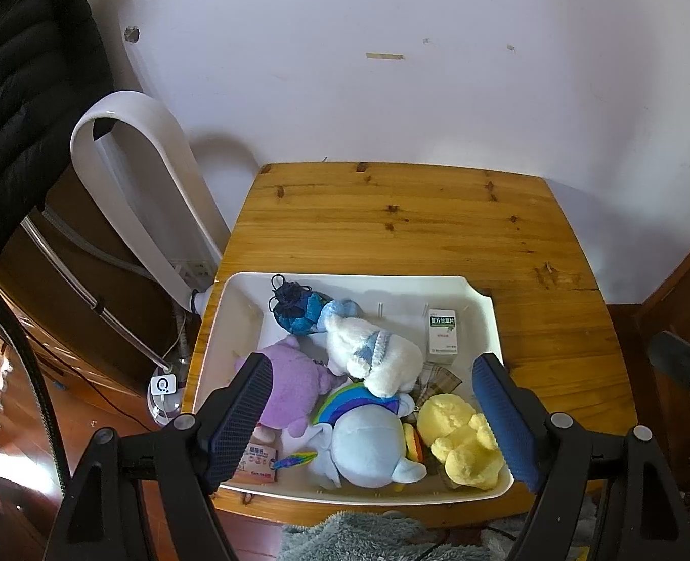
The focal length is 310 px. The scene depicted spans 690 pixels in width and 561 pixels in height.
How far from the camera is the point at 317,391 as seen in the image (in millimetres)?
299

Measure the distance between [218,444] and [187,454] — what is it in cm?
1.0

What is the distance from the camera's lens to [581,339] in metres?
0.340

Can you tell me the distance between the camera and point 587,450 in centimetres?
5.9

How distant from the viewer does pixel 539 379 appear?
318mm

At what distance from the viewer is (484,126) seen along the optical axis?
0.463 metres

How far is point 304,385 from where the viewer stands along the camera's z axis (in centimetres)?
29.5

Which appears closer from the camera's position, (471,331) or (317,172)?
(471,331)

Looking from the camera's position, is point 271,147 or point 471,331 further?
point 271,147

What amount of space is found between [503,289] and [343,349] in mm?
251

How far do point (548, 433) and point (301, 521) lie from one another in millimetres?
268

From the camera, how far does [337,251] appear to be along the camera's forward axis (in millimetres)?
459

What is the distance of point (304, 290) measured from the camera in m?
0.355

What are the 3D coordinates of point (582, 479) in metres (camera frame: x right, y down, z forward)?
(0.062, 0.054, 0.051)

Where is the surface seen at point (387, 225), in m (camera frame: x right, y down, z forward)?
(0.067, -0.087, 0.482)

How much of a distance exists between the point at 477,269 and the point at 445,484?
0.983 ft

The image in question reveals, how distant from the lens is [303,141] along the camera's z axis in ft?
1.764

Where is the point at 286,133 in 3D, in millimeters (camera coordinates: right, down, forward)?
(-111, -268, 519)

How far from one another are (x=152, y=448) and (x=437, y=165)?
0.605 meters

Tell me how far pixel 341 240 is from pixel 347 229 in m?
0.023

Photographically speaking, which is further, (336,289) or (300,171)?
(300,171)
